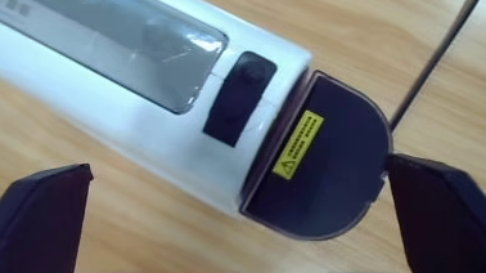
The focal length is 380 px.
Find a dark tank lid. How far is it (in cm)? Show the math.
Pixel: (318, 166)
Edge pixels: (290, 236), (367, 96)
Size in pixels = √((367 - 290)² + (236 - 96)²) = 160 px
Actual size ≈ 10.1 cm
Distance = focal length · actual size / size in pixels = 380 · 10.1 / 160 = 24.0 cm
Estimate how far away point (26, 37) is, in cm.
21.4
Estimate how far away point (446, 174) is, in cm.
9.4
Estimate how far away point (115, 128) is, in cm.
22.5
